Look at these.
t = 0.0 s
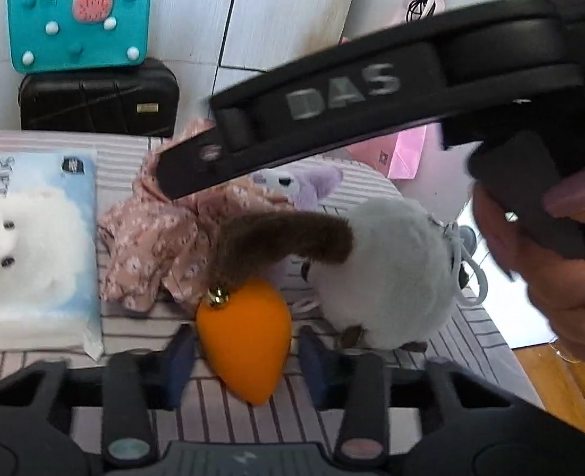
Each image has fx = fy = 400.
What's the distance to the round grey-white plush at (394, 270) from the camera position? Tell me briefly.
16.7 cm, roughly.
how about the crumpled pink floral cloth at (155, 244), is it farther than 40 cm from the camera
No
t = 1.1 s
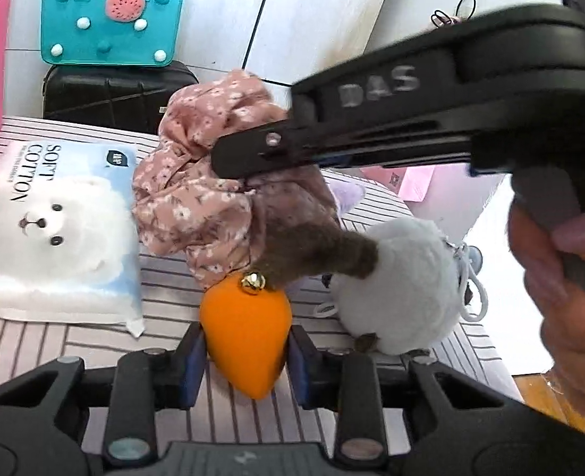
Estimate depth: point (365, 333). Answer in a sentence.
It's roughly 20.8 cm from the lens.
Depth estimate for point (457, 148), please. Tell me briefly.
Roughly 11.2 cm.
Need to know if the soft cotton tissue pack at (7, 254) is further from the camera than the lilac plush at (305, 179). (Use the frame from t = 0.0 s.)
No
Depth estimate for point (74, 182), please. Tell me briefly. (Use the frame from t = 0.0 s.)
19.5 cm from the camera.
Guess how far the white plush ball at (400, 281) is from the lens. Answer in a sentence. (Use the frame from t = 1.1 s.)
It's 18.8 cm away.
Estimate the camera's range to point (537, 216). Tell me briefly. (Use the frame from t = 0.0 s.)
Close to 9.3 cm.
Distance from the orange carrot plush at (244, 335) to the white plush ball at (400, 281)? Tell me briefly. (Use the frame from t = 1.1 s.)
About 9.2 cm.
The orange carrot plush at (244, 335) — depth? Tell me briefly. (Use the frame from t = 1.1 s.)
Roughly 12.8 cm from the viewpoint.
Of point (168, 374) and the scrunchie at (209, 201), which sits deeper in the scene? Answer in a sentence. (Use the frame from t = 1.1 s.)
The farther one is the scrunchie at (209, 201).
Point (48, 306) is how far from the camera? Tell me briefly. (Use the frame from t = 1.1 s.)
14.5 cm or so.
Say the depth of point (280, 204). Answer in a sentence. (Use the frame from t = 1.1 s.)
It's 16.0 cm away.
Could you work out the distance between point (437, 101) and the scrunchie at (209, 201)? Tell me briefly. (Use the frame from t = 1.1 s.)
Close to 10.2 cm.
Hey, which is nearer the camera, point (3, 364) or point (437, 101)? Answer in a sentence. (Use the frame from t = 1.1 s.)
Pretty sure it's point (437, 101).
